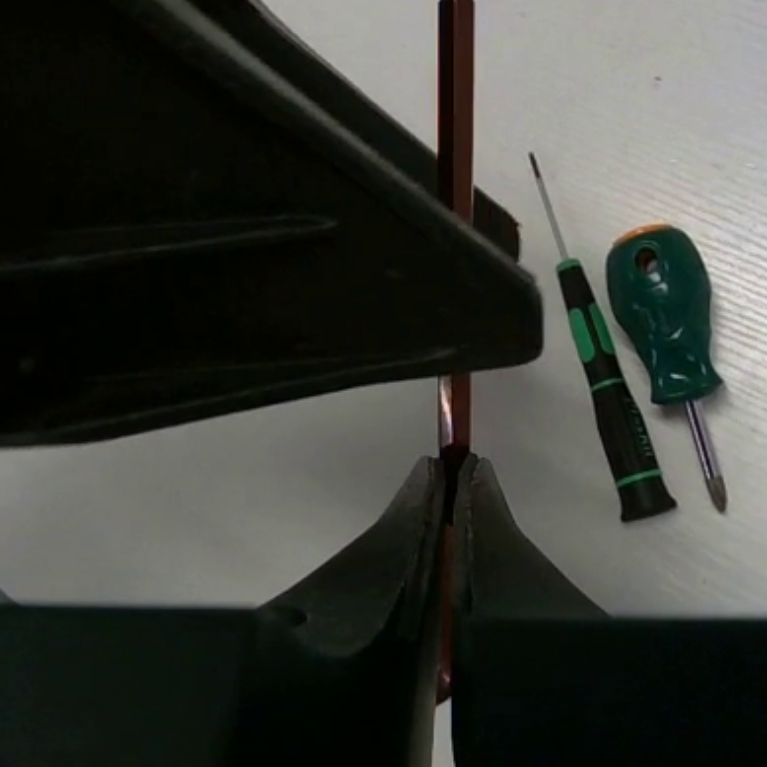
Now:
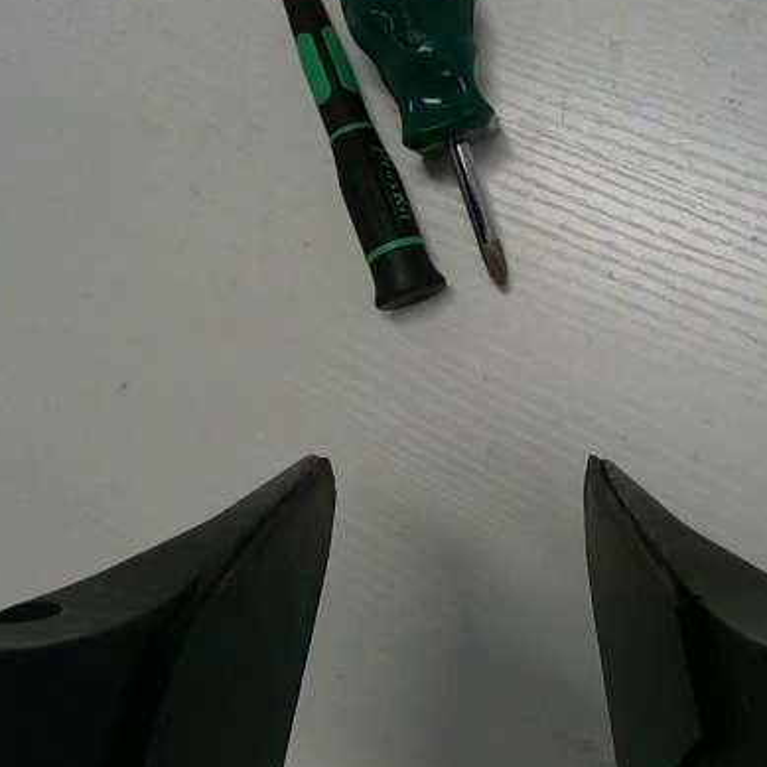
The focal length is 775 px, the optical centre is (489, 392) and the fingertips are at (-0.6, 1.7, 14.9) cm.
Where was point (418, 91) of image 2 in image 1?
[667, 368]
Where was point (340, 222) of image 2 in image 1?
[594, 449]
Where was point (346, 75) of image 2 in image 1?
[605, 340]
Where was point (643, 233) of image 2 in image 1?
out of view
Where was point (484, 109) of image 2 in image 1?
[715, 381]
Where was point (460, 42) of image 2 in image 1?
[700, 332]
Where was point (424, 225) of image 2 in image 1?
[660, 454]
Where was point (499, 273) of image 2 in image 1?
[721, 501]
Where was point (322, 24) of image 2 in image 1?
[588, 301]
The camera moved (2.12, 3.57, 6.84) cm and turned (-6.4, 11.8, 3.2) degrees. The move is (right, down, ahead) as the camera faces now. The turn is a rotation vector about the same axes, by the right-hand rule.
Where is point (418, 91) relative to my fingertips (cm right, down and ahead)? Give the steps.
In image 1: (667, 368)
Lens distortion: small
Corrected for the turn = (667, 368) rotated by (6.4, -11.8, -3.2) degrees = (501, 277)
Parallax in y = 277 - 91 = 186 px
Pixels from centre = 277 - 392 = -115 px
Depth = (focal length * move down - pixels from centre * move ahead) / parallax = (775 * 3.57 - (-115) * 6.84) / 186 = (2766.75 - (-786.6)) / 186 = 3553.35 / 186 = 19.1 cm
Right of the camera = (x - centre x) * depth / focal length = (418 - 489) * 19.1 / 775 = -1.7 cm
Down from the camera = (y - centre y) * depth / focal length = (91 - 392) * 19.1 / 775 = -7.4 cm
Offset = (right, down, depth) - fingertips = (-1.7, -7.4, 19.1) - (-0.6, 1.7, 14.9) = (-1.1, -9.1, 4.2) cm
Between the fingers? no
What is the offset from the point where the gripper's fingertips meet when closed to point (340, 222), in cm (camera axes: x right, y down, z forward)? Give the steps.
In image 1: (594, 449)
Lens distortion: small
Corrected for the turn = (594, 449) rotated by (6.4, -11.8, -3.2) degrees = (434, 361)
Parallax in y = 361 - 222 = 139 px
Pixels from centre = 361 - 392 = -31 px
Depth = (focal length * move down - pixels from centre * move ahead) / parallax = (775 * 3.57 - (-31) * 6.84) / 139 = (2766.75 - (-212.04)) / 139 = 2978.79 / 139 = 21.4 cm
Right of the camera = (x - centre x) * depth / focal length = (340 - 489) * 21.4 / 775 = -4.1 cm
Down from the camera = (y - centre y) * depth / focal length = (222 - 392) * 21.4 / 775 = -4.7 cm
Offset = (right, down, depth) - fingertips = (-4.1, -4.7, 21.4) - (-0.6, 1.7, 14.9) = (-3.5, -6.4, 6.5) cm
Between the fingers? no
